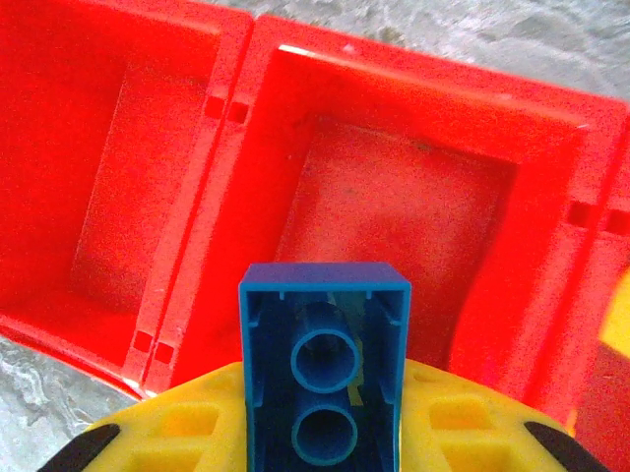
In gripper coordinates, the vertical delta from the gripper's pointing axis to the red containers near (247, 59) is 0.07 meters up.
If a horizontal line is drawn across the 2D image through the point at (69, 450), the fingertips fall above it.
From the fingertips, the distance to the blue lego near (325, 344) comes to 0.01 meters.
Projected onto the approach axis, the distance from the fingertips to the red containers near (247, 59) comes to 0.07 meters.
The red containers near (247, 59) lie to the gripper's left.
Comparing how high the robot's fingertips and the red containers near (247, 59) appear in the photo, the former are lower.
